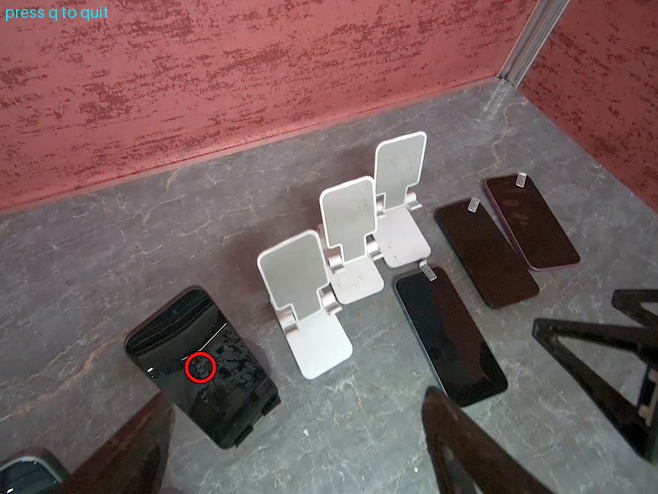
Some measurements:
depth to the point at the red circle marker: 9.4 inches.
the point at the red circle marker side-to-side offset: 3.2 inches to the left.
